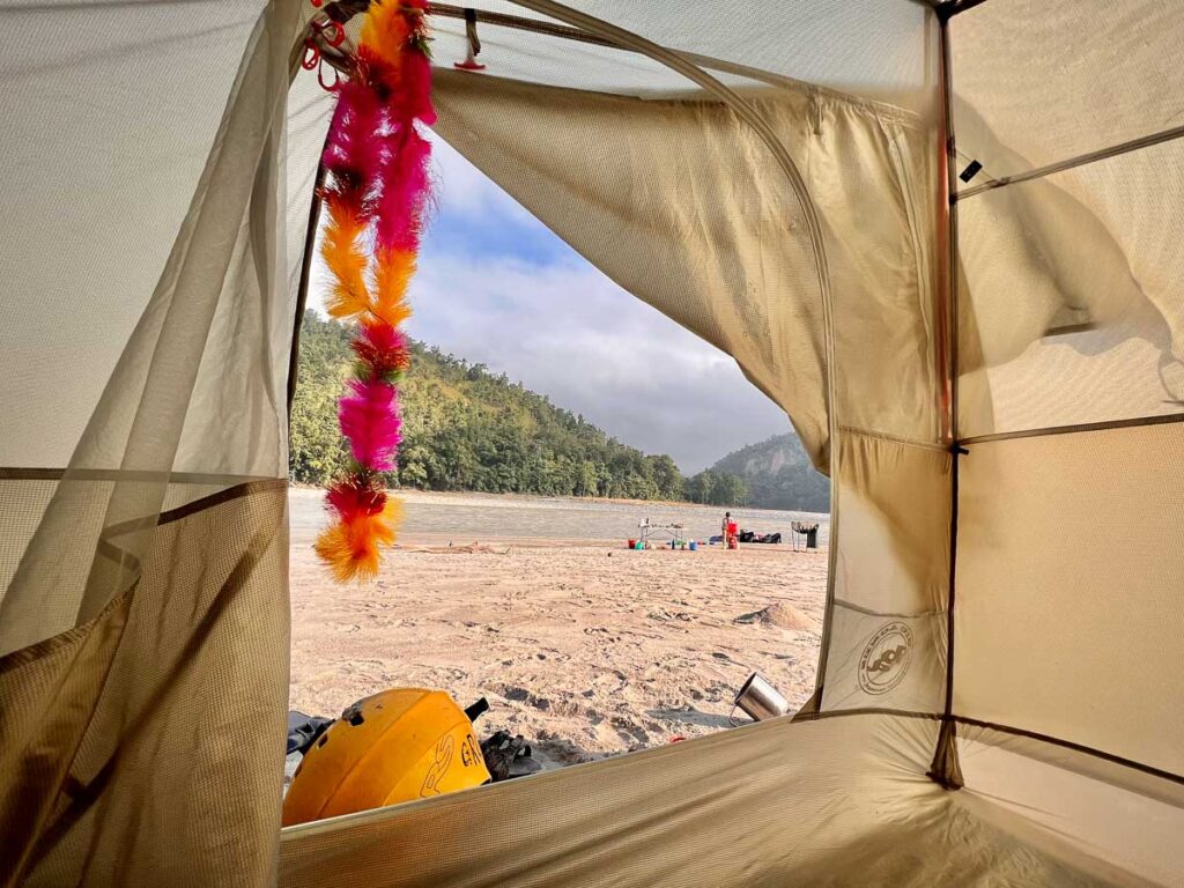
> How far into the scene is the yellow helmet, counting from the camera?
1114 millimeters
